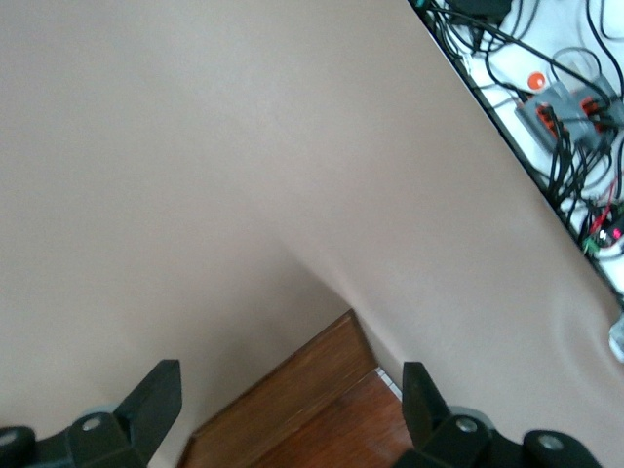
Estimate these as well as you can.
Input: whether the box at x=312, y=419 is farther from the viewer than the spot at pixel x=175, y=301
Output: No.
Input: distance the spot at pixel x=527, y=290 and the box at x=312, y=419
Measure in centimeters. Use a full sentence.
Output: The 3D distance between the spot at pixel x=527, y=290 and the box at x=312, y=419 comes to 43.6 cm.
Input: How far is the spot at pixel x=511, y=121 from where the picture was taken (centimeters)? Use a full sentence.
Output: Relative to the camera, the spot at pixel x=511, y=121 sits at a depth of 60.3 cm.
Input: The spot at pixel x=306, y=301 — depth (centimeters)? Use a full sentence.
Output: Seen from the camera, the spot at pixel x=306, y=301 lies at a depth of 61.6 cm.
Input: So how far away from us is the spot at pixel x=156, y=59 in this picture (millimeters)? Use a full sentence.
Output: Looking through the camera, the spot at pixel x=156, y=59 is about 567 mm away.
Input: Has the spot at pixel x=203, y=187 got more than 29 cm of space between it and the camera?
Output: Yes.
